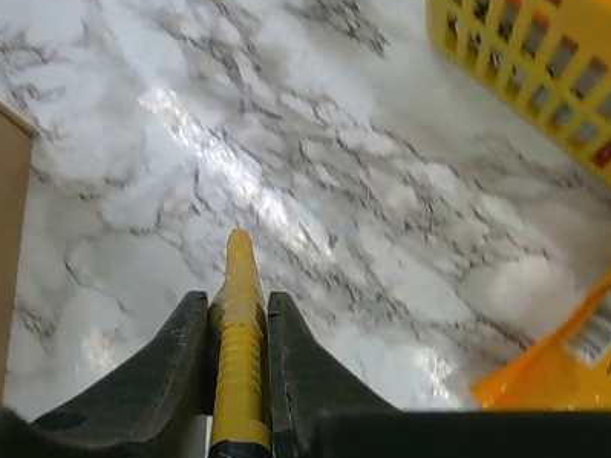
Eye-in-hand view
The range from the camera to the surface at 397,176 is 356 millimeters.
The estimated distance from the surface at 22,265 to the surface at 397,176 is 234 millimeters.
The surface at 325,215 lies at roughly 354 millimeters from the camera.
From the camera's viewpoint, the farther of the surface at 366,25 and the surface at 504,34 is the surface at 366,25.
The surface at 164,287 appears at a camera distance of 351 millimeters.
